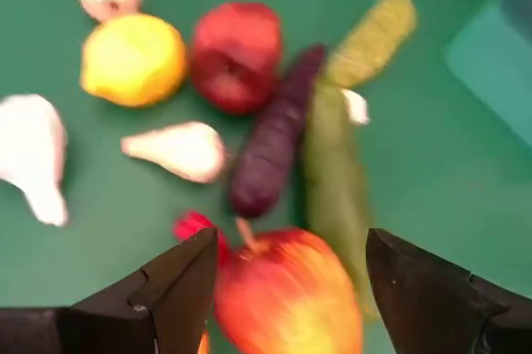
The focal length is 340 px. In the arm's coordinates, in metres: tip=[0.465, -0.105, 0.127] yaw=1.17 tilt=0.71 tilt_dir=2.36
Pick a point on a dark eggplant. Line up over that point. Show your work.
Dark eggplant: at (274, 141)
Spot straight below the gripper: (221, 264)
Offset right in the picture ≈ 0.035 m
Offset up in the picture ≈ 0.081 m
Picture right, in the arm's axes = (cos(yaw), sin(yaw)) = (cos(1.17), sin(1.17)) = (0.390, 0.921)
Picture up, in the arm's axes = (-sin(yaw), cos(yaw)) = (-0.921, 0.390)
Move = offset right * picture right + offset up * picture up = 0.035 * (0.390, 0.921) + 0.081 * (-0.921, 0.390) = (-0.061, 0.064) m
Target = tip + move = (0.465, -0.105) + (-0.061, 0.064) = (0.404, -0.041) m
Length of the move = sqrt((-0.061)^2 + 0.064^2) = 0.088 m
Lined up before moving (within 0.02 m)? 0.088 >= 0.02, so no
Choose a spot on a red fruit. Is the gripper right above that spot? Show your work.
Red fruit: at (239, 54)
Spot straight below the gripper: (221, 264)
Offset right in the picture ≈ 0.005 m
Offset up in the picture ≈ 0.130 m
Picture right, in the arm's axes = (cos(yaw), sin(yaw)) = (cos(1.17), sin(1.17)) = (0.390, 0.921)
Picture up, in the arm's axes = (-sin(yaw), cos(yaw)) = (-0.921, 0.390)
Move = offset right * picture right + offset up * picture up = 0.005 * (0.390, 0.921) + 0.130 * (-0.921, 0.390) = (-0.118, 0.055) m
Target = tip + move = (0.465, -0.105) + (-0.118, 0.055) = (0.347, -0.050) m
Length of the move = sqrt((-0.118)^2 + 0.055^2) = 0.130 m
Lined up (within 0.02 m)? 0.130 >= 0.02, so no
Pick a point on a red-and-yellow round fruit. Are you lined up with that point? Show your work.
Red-and-yellow round fruit: at (285, 302)
Spot straight below the gripper: (221, 264)
Offset right in the picture ≈ 0.028 m
Offset up in the picture ≈ -0.020 m
Picture right, in the arm's axes = (cos(yaw), sin(yaw)) = (cos(1.17), sin(1.17)) = (0.390, 0.921)
Picture up, in the arm's axes = (-sin(yaw), cos(yaw)) = (-0.921, 0.390)
Move = offset right * picture right + offset up * picture up = 0.028 * (0.390, 0.921) + (-0.020) * (-0.921, 0.390) = (0.029, 0.018) m
Target = tip + move = (0.465, -0.105) + (0.029, 0.018) = (0.494, -0.087) m
Length of the move = sqrt(0.029^2 + 0.018^2) = 0.034 m
Lined up (within 0.02 m)? 0.034 >= 0.02, so no
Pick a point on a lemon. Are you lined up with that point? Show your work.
Lemon: at (134, 58)
Spot straight below the gripper: (221, 264)
Offset right in the picture ≈ -0.058 m
Offset up in the picture ≈ 0.125 m
Picture right, in the arm's axes = (cos(yaw), sin(yaw)) = (cos(1.17), sin(1.17)) = (0.390, 0.921)
Picture up, in the arm's axes = (-sin(yaw), cos(yaw)) = (-0.921, 0.390)
Move = offset right * picture right + offset up * picture up = -0.058 * (0.390, 0.921) + 0.125 * (-0.921, 0.390) = (-0.138, -0.005) m
Target = tip + move = (0.465, -0.105) + (-0.138, -0.005) = (0.327, -0.110) m
Length of the move = sqrt((-0.138)^2 + (-0.005)^2) = 0.138 m
Lined up (within 0.02 m)? 0.138 >= 0.02, so no
